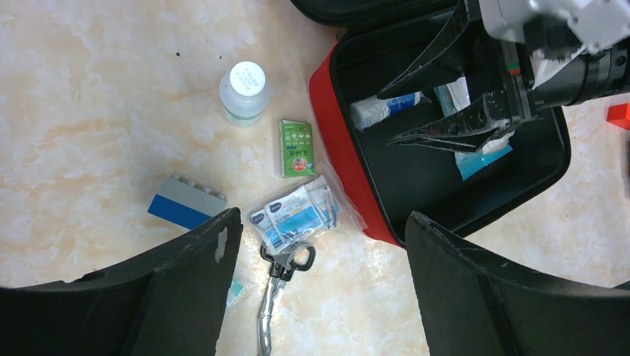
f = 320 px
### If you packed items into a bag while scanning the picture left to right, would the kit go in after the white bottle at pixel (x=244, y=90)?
yes

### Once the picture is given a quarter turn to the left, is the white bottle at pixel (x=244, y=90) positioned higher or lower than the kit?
lower

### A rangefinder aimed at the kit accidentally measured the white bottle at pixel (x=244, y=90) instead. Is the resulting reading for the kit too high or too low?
too low

